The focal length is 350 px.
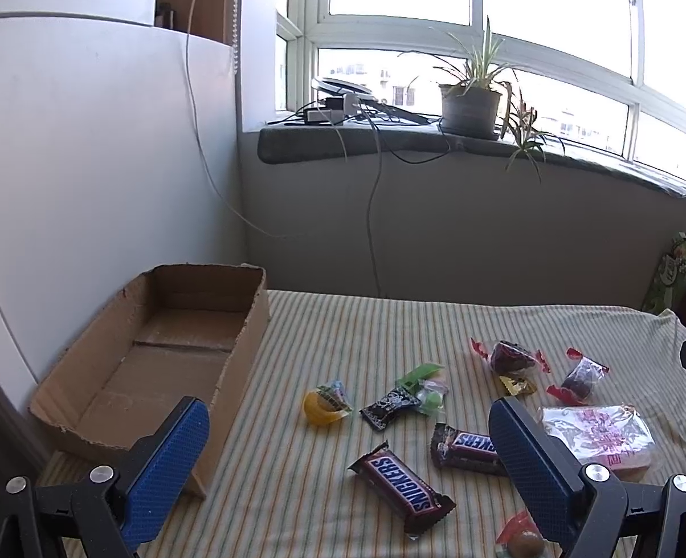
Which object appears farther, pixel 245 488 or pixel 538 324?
pixel 538 324

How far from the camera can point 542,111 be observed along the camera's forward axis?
1256 mm

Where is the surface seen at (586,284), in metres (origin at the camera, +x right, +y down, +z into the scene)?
(0.656, 0.004, 0.781)

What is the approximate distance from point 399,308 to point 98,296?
0.364 meters

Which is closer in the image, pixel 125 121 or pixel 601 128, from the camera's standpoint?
pixel 125 121

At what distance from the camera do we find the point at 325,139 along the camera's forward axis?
0.688 m

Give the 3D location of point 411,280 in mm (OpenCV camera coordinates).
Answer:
(158, 3, 805)

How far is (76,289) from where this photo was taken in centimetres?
28.6

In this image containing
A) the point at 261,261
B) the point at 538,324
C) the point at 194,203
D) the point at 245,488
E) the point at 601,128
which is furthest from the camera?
the point at 601,128

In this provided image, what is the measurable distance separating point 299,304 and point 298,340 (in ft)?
0.236

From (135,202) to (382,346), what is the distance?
0.353 meters

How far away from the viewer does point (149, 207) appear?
0.418m

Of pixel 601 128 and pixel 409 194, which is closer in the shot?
pixel 409 194

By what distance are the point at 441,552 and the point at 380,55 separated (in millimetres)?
1557

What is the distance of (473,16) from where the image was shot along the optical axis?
42.78 inches

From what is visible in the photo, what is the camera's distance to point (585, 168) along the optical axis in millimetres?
652

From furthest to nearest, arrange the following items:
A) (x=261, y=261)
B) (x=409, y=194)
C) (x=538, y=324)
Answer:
(x=261, y=261), (x=409, y=194), (x=538, y=324)

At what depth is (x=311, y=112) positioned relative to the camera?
757 millimetres

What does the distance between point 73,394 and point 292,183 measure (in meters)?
0.601

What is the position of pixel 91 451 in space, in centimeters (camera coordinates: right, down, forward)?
(-18.6, 12.2, 18.5)

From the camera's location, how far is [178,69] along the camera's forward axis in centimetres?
42.4

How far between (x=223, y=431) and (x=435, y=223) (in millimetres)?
625

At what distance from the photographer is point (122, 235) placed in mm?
365
